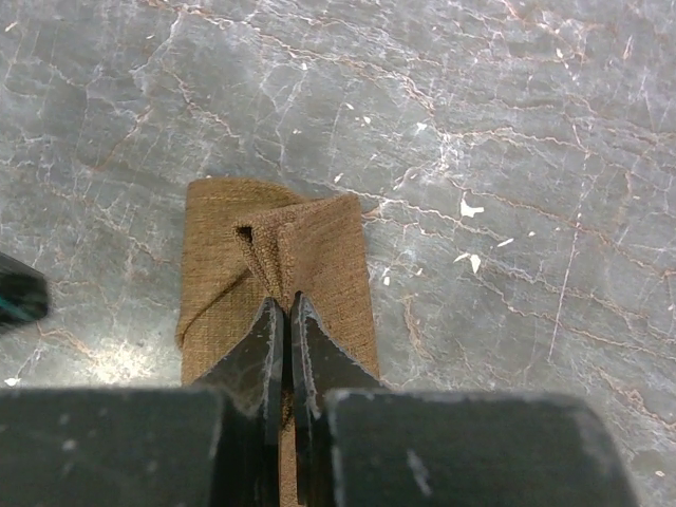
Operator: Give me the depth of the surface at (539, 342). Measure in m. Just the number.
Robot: 0.22
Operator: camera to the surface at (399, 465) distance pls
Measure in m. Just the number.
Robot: 0.03
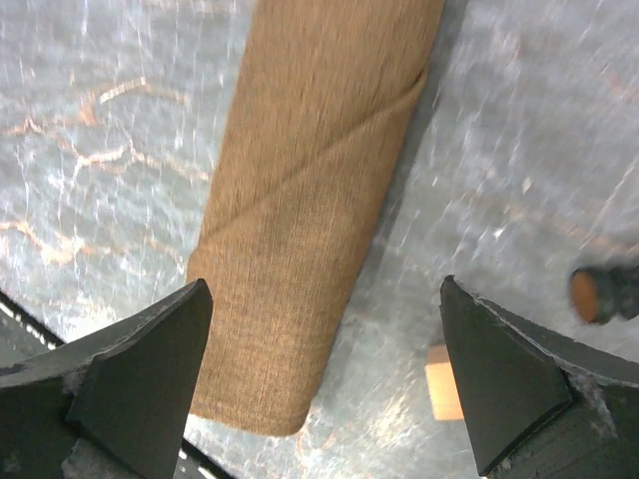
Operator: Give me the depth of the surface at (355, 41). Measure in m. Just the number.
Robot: 0.17
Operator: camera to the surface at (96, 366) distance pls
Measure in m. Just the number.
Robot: 0.08
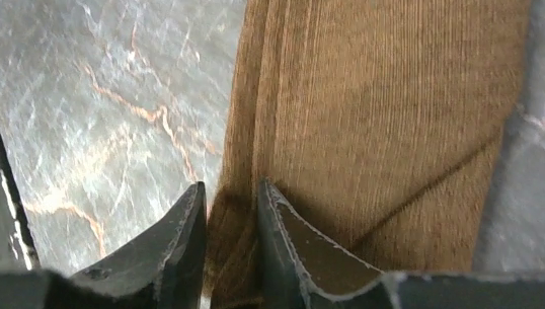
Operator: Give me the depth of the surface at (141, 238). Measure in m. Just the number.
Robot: 0.09
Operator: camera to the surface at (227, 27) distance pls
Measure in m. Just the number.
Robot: 0.17
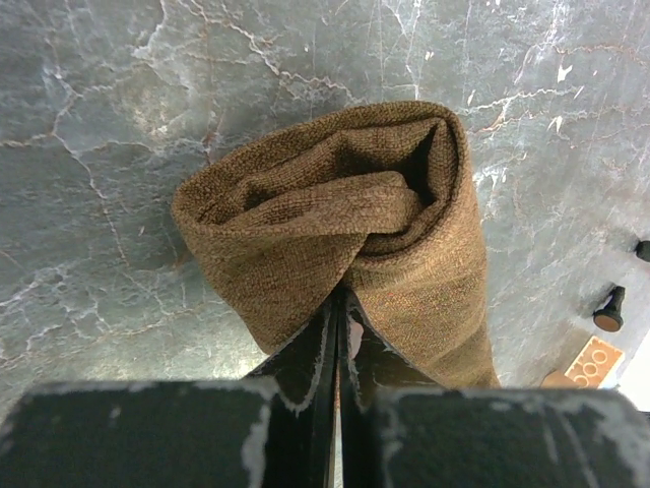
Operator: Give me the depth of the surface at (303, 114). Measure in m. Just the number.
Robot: 0.12
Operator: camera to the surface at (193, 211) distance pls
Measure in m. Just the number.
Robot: 0.11
